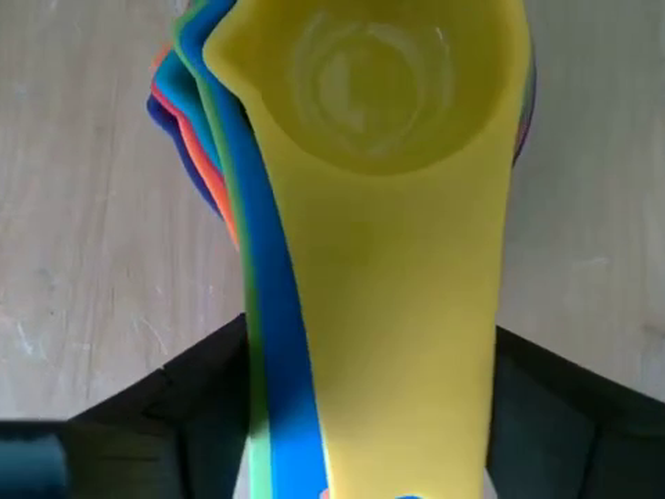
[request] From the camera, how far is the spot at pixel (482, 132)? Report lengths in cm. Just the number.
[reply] 8.3
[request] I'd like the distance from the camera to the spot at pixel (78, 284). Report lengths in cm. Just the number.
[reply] 15.5
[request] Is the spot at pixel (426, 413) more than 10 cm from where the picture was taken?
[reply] no
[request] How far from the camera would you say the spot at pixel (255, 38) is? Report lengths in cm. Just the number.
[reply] 8.9
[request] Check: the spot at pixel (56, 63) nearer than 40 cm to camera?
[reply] yes
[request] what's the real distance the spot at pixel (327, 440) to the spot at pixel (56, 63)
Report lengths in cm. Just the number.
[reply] 16.4
